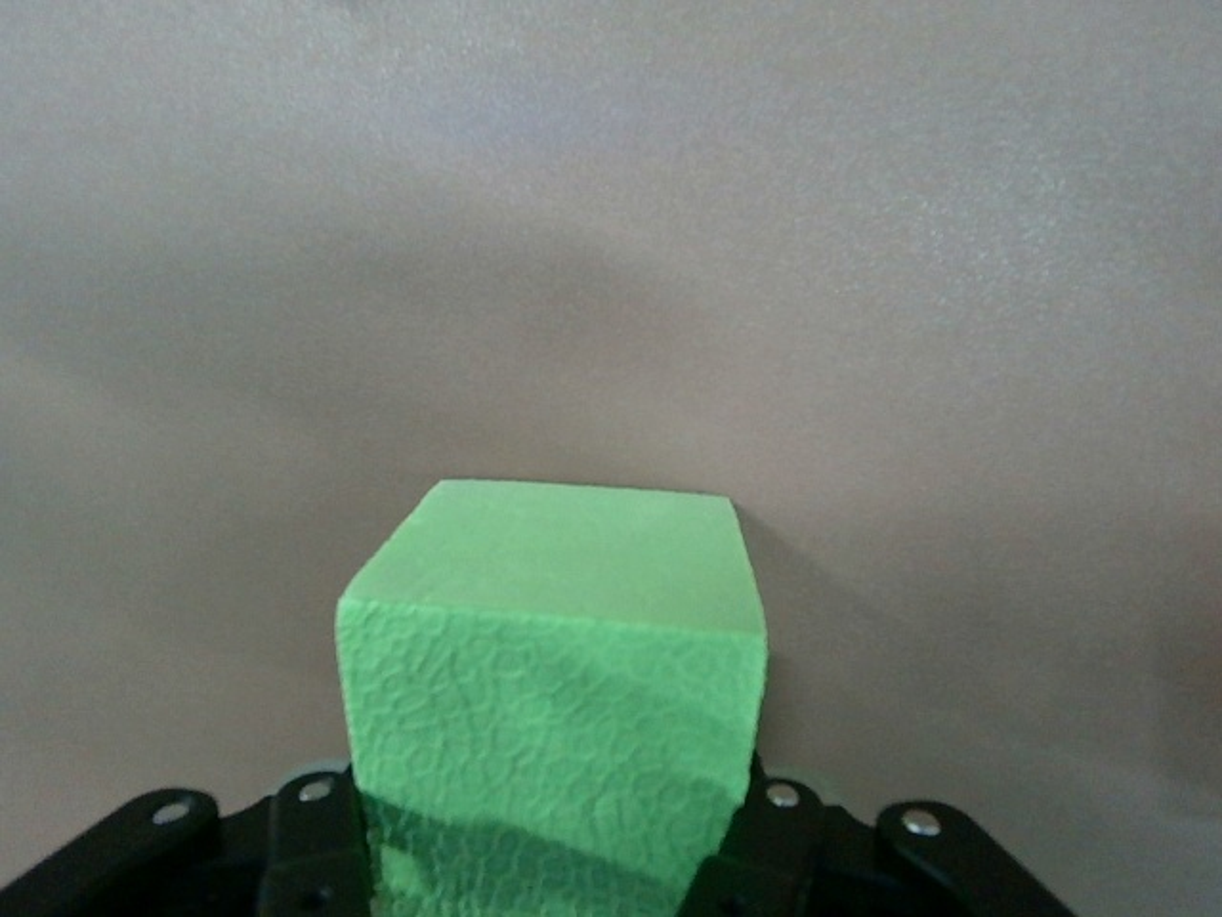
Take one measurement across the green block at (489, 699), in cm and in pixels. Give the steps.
Physical size ~ 5.9 cm
Opposite edges: (344, 699), (758, 699)
Size in the image = 758 - 344 = 414 px
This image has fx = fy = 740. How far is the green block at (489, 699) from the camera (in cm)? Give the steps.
Depth = focal length * physical size / size in the image = 740 * 5.9 / 414 = 10.5 cm
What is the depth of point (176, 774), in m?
0.183
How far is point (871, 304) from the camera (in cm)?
13.8
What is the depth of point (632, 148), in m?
0.135
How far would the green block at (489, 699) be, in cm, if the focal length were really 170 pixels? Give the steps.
Depth = focal length * physical size / size in the image = 170 * 5.9 / 414 = 2.4 cm
